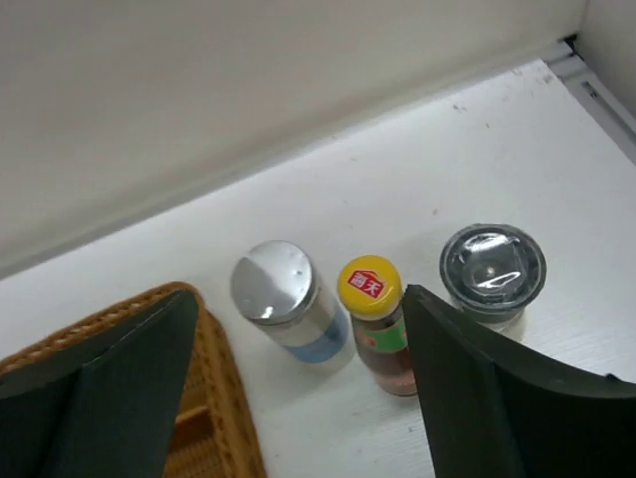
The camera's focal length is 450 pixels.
- Please give distance of point [135, 448] from point [500, 337]. Report lengths in mm. Leave out the unit.
= 85
- What is the direct line distance between point [537, 257] and point [64, 190] in mm? Leave out the unit.
= 510
- Would point [500, 337] be farther from the viewpoint than point [537, 257]? (Y/N)
= N
- camera to point [64, 190] distance pls
Report lengths in mm. Leave out the unit.
= 529
- which is nearer, point [135, 448] or point [232, 396]
= point [135, 448]
- Which is nearer in depth, point [266, 311] or point [73, 328]?
= point [266, 311]
- Let me check the distance from point [73, 328] to point [232, 396]. Report lengths in mm. Leave out the unit.
= 181
